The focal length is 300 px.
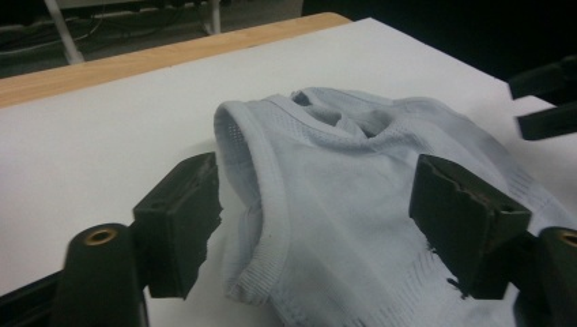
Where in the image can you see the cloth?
(340, 205)

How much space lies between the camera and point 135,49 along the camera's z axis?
157.3cm

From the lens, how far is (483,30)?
29.54 inches

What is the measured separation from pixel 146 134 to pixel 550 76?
0.38m

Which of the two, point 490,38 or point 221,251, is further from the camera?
point 490,38

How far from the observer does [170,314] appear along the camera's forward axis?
0.590ft

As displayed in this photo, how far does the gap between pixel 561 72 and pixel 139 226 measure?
0.35 meters

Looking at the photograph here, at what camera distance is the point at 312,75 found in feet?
1.29

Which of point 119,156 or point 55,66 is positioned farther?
point 55,66

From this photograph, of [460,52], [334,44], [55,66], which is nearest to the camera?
[334,44]

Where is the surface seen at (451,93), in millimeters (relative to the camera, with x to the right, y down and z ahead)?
(222, -97, 401)

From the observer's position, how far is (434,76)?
428 mm

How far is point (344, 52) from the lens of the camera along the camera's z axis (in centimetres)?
45.2

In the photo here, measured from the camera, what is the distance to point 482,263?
0.07m

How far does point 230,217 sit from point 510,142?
0.33 meters

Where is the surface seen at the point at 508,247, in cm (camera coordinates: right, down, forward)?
(5.2, 2.0, 6.9)

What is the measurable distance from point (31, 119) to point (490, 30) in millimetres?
929

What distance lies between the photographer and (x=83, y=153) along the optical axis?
259 mm
